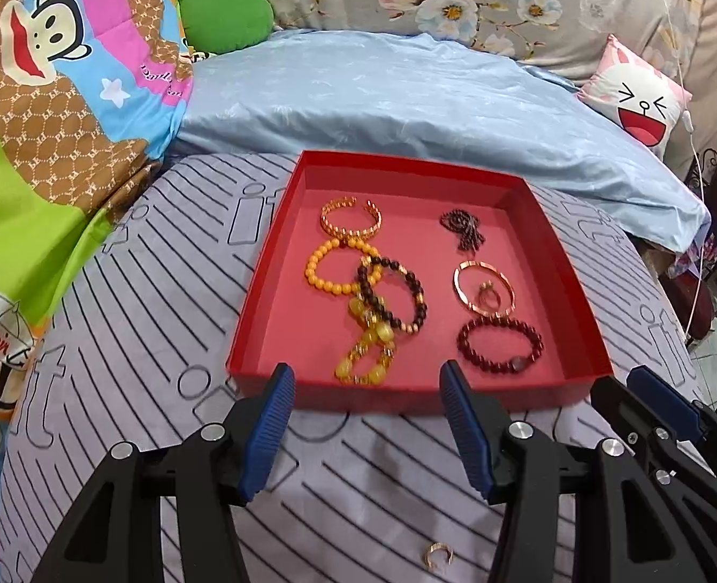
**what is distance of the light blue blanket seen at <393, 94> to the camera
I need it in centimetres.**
49.5

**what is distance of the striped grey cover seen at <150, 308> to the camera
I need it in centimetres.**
23.8

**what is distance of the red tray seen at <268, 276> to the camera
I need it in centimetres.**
23.5

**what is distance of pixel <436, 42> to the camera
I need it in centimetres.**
87.5

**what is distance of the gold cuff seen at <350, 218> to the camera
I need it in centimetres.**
32.0

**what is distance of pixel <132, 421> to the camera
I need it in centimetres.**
17.8

